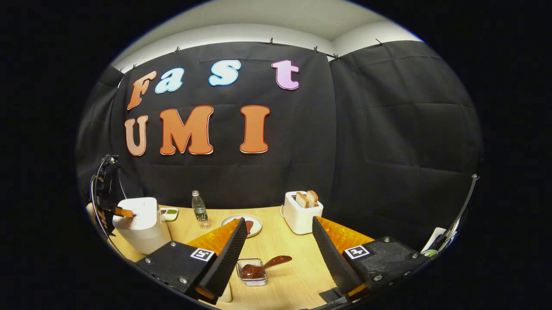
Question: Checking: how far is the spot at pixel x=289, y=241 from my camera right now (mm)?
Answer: 458

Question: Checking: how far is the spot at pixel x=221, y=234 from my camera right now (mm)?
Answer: 100

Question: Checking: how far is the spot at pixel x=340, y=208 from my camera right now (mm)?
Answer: 819

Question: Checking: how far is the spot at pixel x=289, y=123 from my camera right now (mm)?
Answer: 806

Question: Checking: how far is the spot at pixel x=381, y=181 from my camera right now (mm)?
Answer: 587

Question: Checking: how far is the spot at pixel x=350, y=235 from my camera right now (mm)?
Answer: 88

